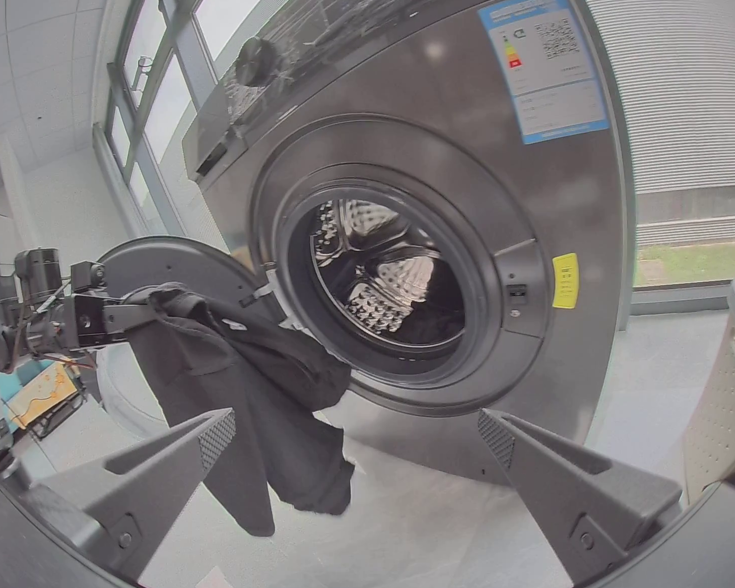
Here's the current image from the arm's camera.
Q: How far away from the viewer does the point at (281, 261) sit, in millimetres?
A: 407
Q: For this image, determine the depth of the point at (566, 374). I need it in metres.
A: 0.247
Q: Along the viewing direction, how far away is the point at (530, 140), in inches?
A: 6.4
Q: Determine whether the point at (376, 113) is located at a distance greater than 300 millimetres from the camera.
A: no
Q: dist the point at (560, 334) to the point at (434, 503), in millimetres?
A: 466
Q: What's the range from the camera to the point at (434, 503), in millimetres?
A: 464
